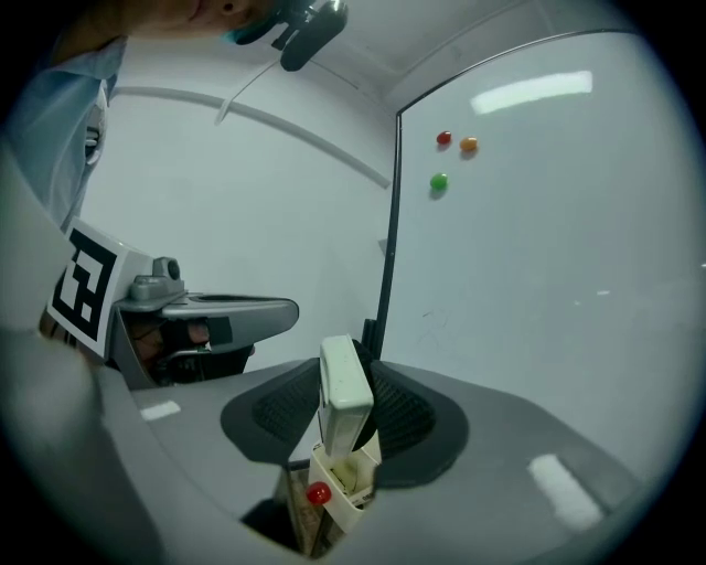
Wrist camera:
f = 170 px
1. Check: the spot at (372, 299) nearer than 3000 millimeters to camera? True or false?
true
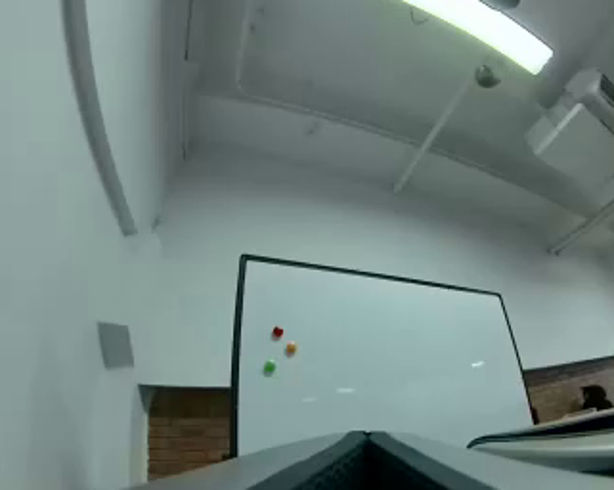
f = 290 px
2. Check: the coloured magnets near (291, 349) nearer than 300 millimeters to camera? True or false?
false
